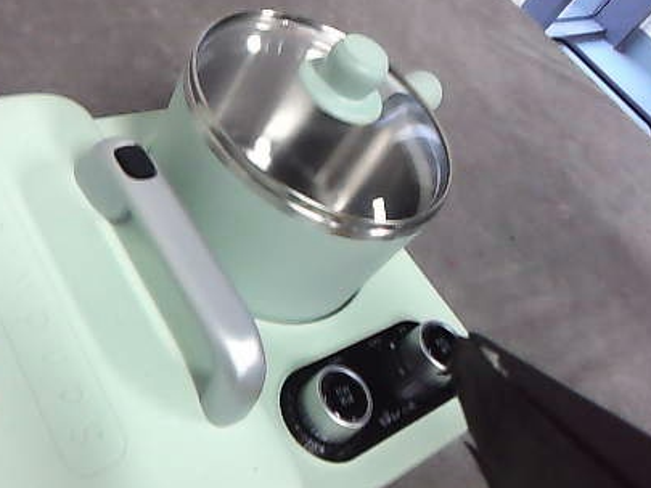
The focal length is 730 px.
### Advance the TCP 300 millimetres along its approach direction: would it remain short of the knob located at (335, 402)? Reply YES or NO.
NO.

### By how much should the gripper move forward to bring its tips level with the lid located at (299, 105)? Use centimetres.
26.8 centimetres more.

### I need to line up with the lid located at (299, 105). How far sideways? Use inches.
Looks like 1.6 inches to the right.

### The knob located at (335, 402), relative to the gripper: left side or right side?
right

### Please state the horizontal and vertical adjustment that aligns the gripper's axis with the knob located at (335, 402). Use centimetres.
The gripper should go 5.5 centimetres to the right and 15.5 centimetres down.

